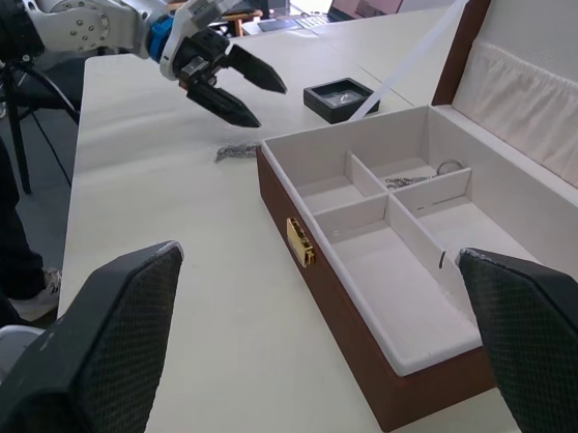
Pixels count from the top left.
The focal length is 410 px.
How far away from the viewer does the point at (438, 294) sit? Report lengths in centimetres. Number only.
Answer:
26.5
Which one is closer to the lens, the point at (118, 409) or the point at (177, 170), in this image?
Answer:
point at (118, 409)
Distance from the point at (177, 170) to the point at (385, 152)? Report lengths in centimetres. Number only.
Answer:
20.2
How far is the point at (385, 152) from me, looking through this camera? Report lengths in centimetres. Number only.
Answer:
36.7
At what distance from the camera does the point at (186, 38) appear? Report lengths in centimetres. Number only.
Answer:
38.7
